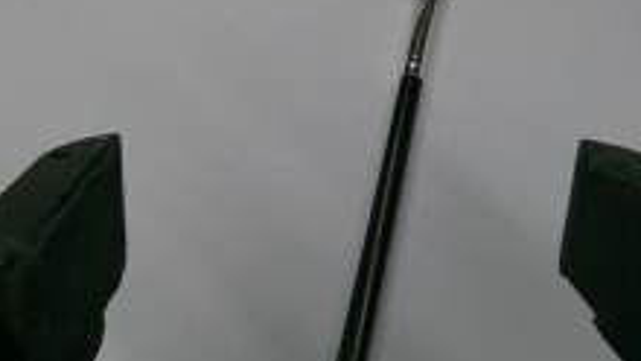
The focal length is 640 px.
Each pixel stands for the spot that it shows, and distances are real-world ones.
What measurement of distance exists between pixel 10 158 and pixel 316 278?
107 mm

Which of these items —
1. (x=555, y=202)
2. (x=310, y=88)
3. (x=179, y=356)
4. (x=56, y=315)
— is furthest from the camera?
(x=310, y=88)

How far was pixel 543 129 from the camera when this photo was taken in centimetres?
20.4

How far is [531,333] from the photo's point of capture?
17.3 centimetres

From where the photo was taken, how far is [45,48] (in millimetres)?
222

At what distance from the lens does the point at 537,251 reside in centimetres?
18.4

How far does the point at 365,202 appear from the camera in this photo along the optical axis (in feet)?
0.629

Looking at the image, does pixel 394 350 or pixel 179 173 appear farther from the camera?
pixel 179 173

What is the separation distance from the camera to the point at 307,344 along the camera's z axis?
0.171 meters

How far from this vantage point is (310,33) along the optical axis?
8.85 inches

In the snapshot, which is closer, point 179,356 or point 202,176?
point 179,356

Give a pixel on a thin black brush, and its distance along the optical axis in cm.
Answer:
(383, 193), 19.1 cm

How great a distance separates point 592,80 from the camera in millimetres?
214

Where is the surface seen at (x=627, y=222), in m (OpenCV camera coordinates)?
(0.041, 0.005, 0.088)

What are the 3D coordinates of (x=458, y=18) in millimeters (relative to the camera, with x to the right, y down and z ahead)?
(50, -58, 227)

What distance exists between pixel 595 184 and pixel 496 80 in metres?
0.126

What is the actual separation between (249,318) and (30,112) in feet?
0.345

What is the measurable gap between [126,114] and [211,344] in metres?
0.083
